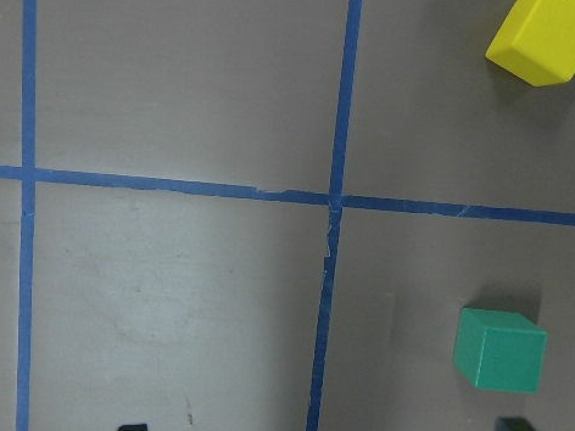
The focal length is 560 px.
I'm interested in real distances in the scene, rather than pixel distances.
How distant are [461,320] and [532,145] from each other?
15.1 cm

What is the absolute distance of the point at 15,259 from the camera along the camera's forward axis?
44.1 centimetres

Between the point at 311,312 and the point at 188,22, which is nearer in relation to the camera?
the point at 188,22

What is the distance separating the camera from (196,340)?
0.459 m

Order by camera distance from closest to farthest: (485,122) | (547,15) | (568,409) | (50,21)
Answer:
(547,15) → (50,21) → (485,122) → (568,409)

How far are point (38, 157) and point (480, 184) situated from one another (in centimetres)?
34.7

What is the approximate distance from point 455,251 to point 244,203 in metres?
0.175

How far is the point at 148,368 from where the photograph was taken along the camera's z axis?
46.0 cm

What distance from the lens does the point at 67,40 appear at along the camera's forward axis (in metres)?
0.421

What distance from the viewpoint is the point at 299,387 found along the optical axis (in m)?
0.470

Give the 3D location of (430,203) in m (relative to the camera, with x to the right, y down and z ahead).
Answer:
(0.114, -0.009, 0.455)

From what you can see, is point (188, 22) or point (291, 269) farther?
point (291, 269)

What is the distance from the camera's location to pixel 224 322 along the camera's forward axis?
45.8 centimetres

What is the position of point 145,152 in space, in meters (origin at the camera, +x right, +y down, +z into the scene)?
(-0.110, -0.048, 0.436)

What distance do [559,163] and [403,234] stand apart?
5.32 inches

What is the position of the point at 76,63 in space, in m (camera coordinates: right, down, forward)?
(-0.159, -0.114, 0.424)

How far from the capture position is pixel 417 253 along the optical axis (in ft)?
1.508

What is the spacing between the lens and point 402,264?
46.0cm

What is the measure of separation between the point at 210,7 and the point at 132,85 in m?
0.083

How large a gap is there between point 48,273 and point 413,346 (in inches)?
11.94

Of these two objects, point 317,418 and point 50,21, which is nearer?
point 50,21

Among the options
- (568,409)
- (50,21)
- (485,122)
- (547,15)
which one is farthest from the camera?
(568,409)

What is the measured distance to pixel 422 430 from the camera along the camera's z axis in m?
0.481
